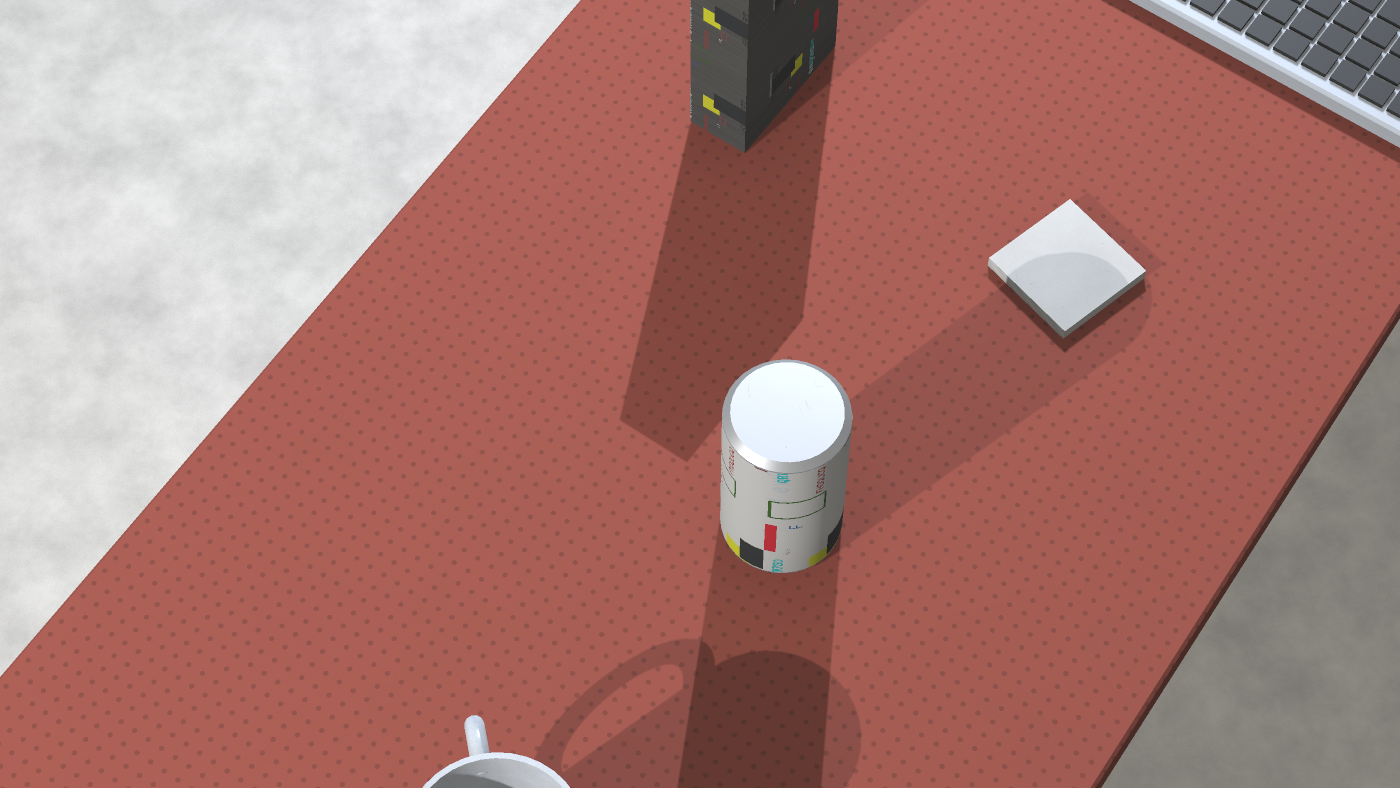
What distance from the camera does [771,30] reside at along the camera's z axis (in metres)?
1.598

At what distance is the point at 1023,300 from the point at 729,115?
0.200 meters

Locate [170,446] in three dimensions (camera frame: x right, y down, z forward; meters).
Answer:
(-0.431, 0.043, 2.326)

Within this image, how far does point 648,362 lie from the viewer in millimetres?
1600

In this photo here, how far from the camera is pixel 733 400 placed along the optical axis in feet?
4.749

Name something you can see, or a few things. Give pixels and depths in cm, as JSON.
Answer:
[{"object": "tile", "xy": [1066, 268], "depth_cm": 162.1}]

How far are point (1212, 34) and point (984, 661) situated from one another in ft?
1.412

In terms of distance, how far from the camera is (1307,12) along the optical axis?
1700 mm

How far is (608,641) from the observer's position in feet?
4.971

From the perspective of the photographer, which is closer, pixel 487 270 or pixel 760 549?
pixel 760 549

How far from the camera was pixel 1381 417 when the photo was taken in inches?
92.20

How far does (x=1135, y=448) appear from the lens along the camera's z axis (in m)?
1.573

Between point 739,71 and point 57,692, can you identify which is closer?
point 57,692

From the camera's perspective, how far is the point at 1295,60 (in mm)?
1685

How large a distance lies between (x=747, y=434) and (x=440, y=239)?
0.287m

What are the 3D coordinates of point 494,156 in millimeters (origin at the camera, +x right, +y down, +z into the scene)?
(-120, -139, 1668)

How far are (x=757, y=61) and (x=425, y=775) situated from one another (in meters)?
0.440
